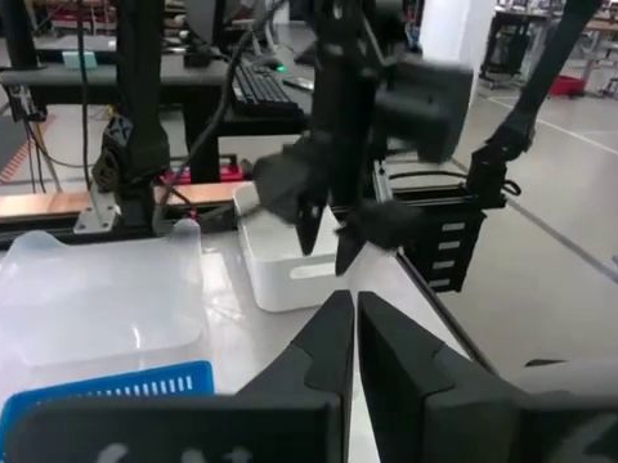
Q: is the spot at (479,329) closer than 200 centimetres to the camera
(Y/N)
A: Y
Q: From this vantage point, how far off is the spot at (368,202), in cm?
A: 38.3 centimetres
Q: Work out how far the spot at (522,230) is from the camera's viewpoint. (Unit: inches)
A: 92.2 inches
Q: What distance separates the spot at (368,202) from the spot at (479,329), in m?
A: 1.480 metres
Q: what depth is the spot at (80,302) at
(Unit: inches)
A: 19.4 inches
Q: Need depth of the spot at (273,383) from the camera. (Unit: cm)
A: 6.1 centimetres
